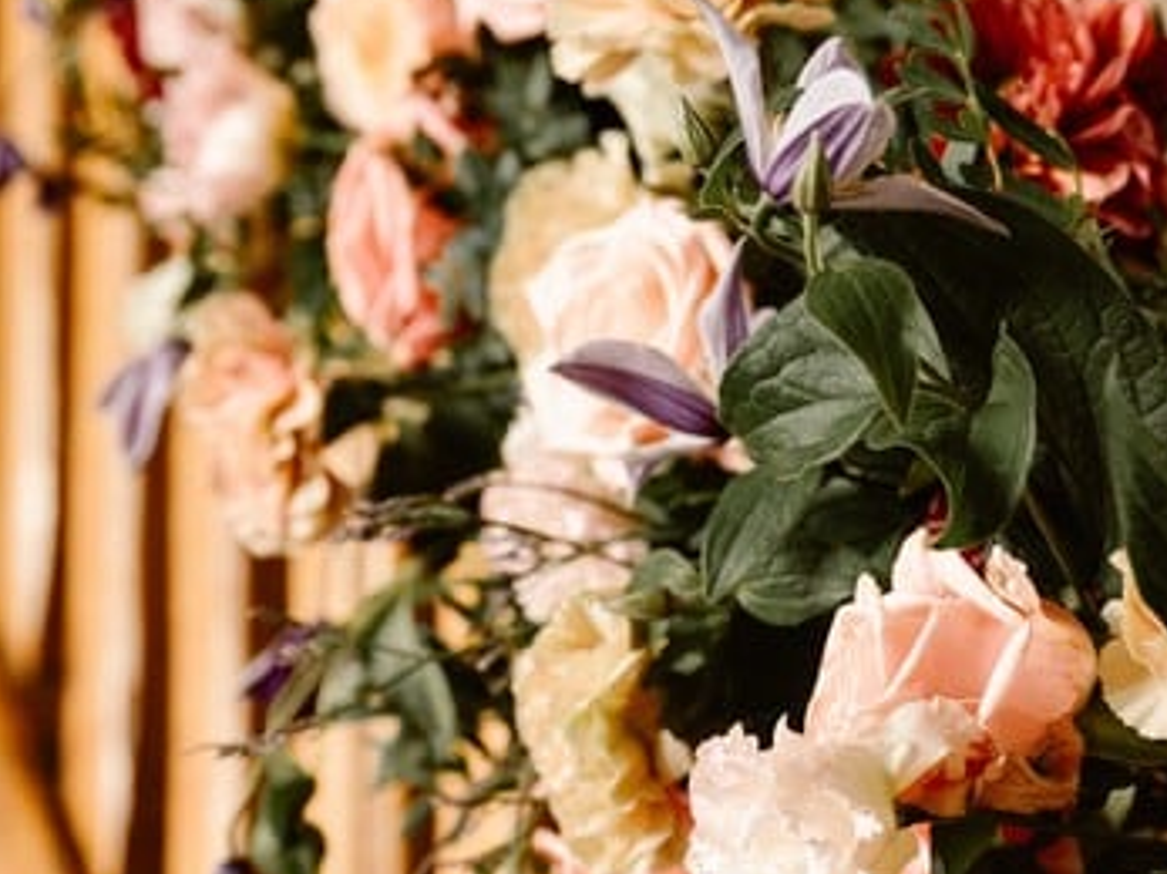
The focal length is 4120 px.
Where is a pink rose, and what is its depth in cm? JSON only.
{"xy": [960, 684], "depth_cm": 80.9}
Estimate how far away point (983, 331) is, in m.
0.803
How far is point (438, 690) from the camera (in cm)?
106.8
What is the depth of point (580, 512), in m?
1.009
